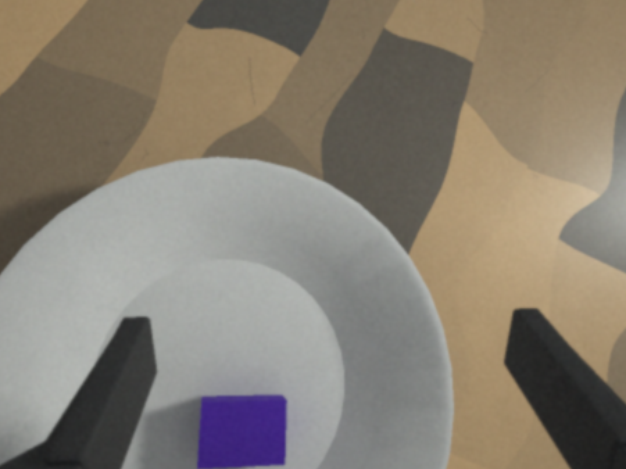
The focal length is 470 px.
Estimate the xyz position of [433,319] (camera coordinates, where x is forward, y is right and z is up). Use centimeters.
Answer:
(17.8, 4.5, -3.1)

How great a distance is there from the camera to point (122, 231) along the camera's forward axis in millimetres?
166

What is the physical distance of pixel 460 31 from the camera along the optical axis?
0.228 meters

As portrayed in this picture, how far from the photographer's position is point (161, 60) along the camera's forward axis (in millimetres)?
193

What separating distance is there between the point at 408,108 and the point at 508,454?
0.501 feet

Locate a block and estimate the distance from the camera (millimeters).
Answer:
[242,432], 165 millimeters

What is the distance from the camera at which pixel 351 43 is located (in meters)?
0.214

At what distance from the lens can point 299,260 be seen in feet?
0.608

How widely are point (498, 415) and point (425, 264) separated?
0.068 metres

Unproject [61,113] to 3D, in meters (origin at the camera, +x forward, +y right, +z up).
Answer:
(0.181, -0.100, 0.048)

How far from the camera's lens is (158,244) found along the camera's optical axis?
0.173m

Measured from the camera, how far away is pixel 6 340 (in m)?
0.151

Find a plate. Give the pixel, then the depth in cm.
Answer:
(224, 323), 17.9 cm

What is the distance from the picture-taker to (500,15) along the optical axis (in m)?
0.235

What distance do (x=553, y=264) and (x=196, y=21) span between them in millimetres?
195

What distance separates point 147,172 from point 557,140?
19.3cm
